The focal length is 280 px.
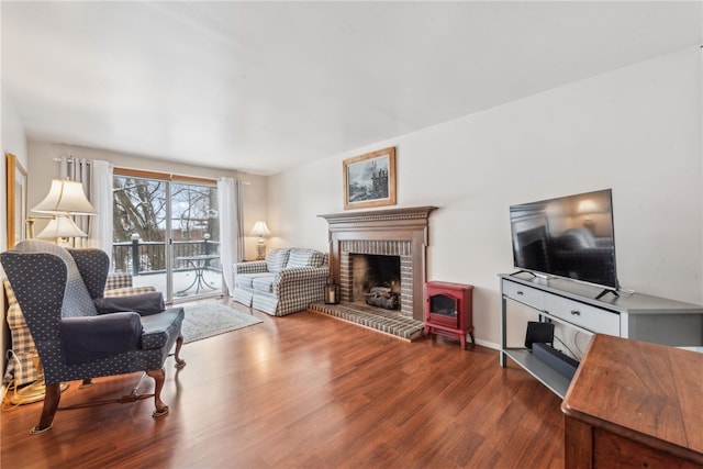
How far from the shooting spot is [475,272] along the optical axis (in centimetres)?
287

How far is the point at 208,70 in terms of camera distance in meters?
2.04

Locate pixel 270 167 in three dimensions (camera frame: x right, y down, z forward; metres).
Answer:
(-1.43, -1.18, 5.01)

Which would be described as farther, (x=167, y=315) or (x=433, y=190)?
(x=433, y=190)

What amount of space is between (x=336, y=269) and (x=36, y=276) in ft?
10.3

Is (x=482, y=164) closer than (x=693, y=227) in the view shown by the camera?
No

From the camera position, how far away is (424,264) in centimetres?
324

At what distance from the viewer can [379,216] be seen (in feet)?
11.9

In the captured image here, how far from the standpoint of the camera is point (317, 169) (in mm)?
4633

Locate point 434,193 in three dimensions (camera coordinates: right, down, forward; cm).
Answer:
(93, -45, 317)

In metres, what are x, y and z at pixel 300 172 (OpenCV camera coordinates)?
(-0.90, -1.08, 4.97)

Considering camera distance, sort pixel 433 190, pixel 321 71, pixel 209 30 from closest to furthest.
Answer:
pixel 209 30, pixel 321 71, pixel 433 190

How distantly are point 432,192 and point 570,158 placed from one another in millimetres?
1259

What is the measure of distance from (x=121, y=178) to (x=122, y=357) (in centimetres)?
354

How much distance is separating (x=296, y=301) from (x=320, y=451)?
2.60 metres

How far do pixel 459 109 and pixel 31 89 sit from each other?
3631 millimetres

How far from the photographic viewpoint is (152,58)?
74.4 inches

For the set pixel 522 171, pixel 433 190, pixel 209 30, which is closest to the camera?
pixel 209 30

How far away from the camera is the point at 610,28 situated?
5.44 ft

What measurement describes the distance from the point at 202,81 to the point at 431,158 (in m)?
2.30

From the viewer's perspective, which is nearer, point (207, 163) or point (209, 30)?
point (209, 30)

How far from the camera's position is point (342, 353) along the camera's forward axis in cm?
265

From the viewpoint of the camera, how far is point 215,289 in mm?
5164
